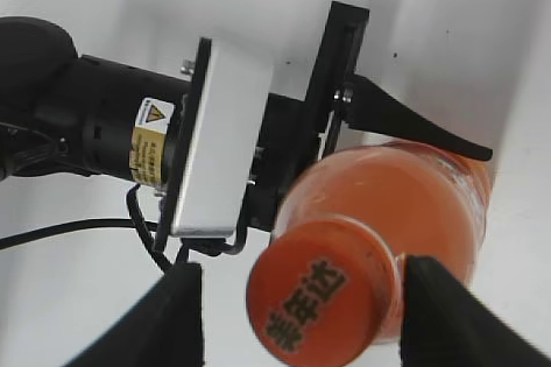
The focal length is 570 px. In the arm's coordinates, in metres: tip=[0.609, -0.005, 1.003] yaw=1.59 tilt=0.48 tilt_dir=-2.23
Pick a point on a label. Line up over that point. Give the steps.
Label: pixel (155, 112)
Spot straight below the gripper: (452, 171)
Gap right in the image ≈ -0.146 m
Gap up in the image ≈ 0.040 m
Image right, in the arm's axes = (cos(yaw), sin(yaw)) = (cos(1.59), sin(1.59)) = (-0.019, 1.000)
Image up, in the arm's axes = (-sin(yaw), cos(yaw)) = (-1.000, -0.019)
Move = gap right · image right + gap up · image up = -0.146 · (-0.019, 1.000) + 0.040 · (-1.000, -0.019) = (-0.037, -0.147) m
Goal = tip + move = (0.609, -0.005) + (-0.037, -0.147) = (0.572, -0.152) m
Distance to move = √((-0.037)² + (-0.147)²) = 0.152 m
Lined up already (within 0.02 m)? 0.152 ≥ 0.02, so no
